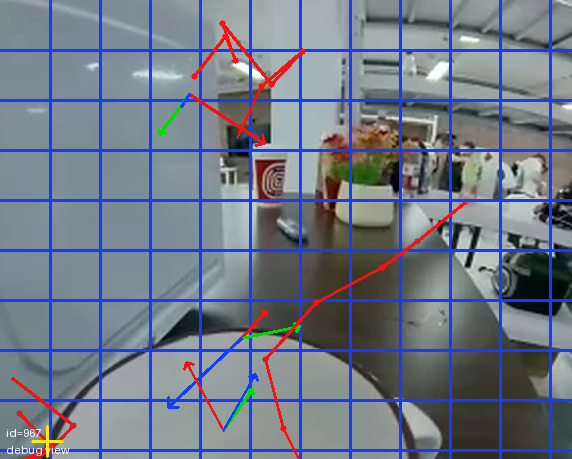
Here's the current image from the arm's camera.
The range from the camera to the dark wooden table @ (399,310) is 27.3 cm.
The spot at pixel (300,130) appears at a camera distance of 101.5 cm.
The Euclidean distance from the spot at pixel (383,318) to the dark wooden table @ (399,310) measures 2.4 cm.
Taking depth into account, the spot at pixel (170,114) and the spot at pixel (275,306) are 17.8 cm apart.
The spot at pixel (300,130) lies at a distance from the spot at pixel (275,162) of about 36.1 cm.
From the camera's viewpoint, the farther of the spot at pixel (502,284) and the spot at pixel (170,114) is the spot at pixel (502,284).
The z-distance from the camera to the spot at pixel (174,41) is 20.4 cm.
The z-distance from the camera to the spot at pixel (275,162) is 70.4 cm.
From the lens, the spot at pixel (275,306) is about 26.9 cm away.
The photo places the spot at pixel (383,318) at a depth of 25.8 cm.
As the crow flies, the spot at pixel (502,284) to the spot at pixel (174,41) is 155.3 cm.
